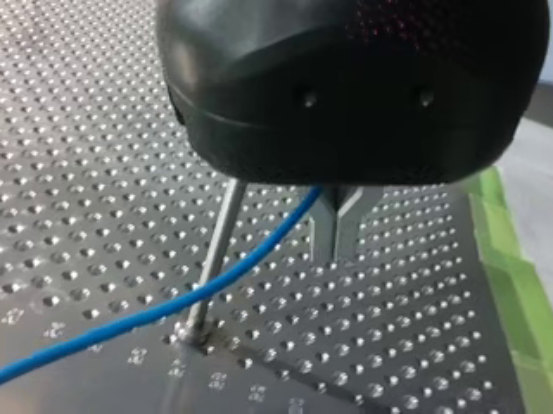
The plain metal post at pixel (216, 254) and point (522, 368): distance? Measure in centimetres. Format: JSON
=> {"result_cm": 21.6}
Work out how far the plain metal post at pixel (216, 254) is from the camera's viewpoint. Measure in centimetres. Format: JSON
=> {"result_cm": 23.8}
What depth does the camera see point (137, 309) at? Measure in centimetres. Format: JSON
=> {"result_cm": 27.2}
depth of point (127, 85)
Measure in centimetres. Format: JSON
=> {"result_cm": 47.2}
Of point (64, 45) and point (522, 368), which is a longer way from the camera? Format: JSON
=> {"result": "point (64, 45)"}
How far does the camera sit from point (360, 290)? Measure in centimetres. Format: JSON
=> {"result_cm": 33.8}
How far into the scene is point (505, 319), counting from the camera? Measure in centimetres. Format: JSON
=> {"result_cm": 35.9}
